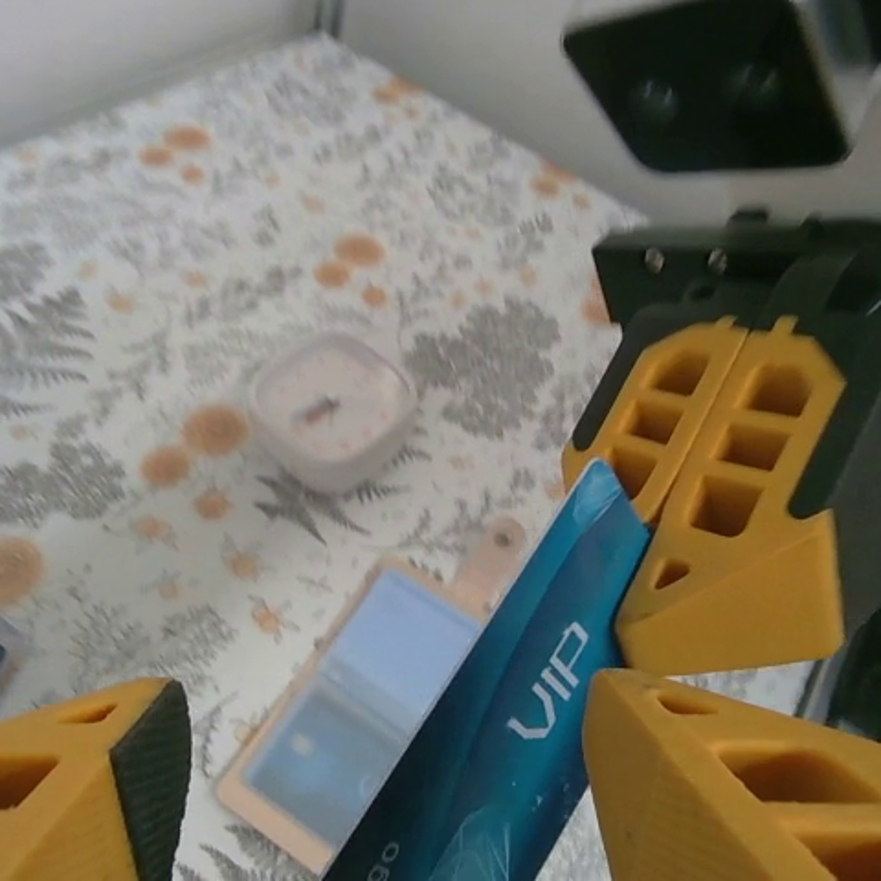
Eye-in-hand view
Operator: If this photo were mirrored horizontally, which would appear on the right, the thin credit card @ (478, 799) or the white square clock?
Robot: the white square clock
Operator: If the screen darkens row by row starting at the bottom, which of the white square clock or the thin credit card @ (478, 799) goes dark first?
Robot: the thin credit card
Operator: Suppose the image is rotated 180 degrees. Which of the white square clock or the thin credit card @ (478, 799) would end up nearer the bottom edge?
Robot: the white square clock
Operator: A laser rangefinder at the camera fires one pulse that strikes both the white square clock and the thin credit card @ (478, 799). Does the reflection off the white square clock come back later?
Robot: yes
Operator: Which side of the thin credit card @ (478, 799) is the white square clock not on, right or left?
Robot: right
